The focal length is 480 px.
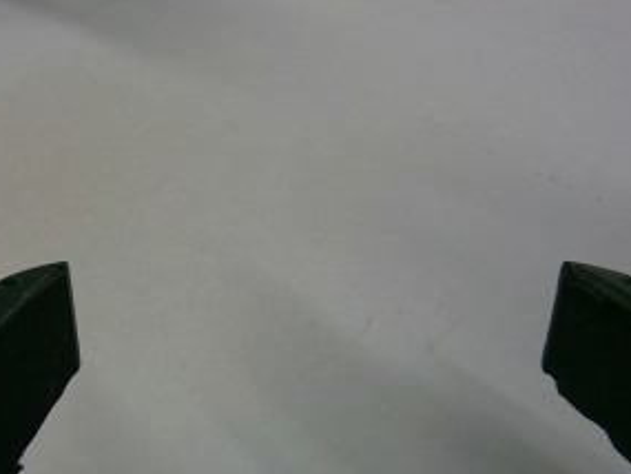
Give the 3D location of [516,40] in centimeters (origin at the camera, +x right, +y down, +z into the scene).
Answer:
(8.7, -8.5, 22.0)

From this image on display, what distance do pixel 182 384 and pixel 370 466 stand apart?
5.8 centimetres

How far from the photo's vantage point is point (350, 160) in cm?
18.8

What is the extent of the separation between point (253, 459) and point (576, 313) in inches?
3.34

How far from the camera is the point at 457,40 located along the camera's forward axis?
0.23m

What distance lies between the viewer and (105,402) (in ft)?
0.46

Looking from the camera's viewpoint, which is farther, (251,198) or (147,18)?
(147,18)

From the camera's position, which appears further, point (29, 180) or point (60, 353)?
point (29, 180)

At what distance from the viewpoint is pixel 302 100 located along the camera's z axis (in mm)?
216

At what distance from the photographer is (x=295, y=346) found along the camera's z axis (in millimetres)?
143

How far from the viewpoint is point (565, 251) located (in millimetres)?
152

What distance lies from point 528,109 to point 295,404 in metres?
0.14

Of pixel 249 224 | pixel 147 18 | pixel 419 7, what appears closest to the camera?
pixel 249 224

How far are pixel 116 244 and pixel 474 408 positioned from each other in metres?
0.13

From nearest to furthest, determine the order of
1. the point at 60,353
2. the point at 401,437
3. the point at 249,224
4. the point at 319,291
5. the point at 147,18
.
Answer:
1. the point at 60,353
2. the point at 401,437
3. the point at 319,291
4. the point at 249,224
5. the point at 147,18

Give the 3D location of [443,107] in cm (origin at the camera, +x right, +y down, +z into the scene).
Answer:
(5.0, -5.2, 19.9)

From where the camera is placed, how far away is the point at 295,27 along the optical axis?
0.839 ft

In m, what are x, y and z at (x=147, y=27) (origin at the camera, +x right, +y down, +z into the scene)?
(-0.103, -0.128, 0.285)

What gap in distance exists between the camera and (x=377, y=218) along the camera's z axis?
0.17 meters

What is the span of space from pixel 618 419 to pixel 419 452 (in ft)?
0.17

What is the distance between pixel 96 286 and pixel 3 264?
0.05 meters

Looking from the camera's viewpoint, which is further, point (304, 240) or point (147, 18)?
point (147, 18)

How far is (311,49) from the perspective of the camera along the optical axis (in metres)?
0.24
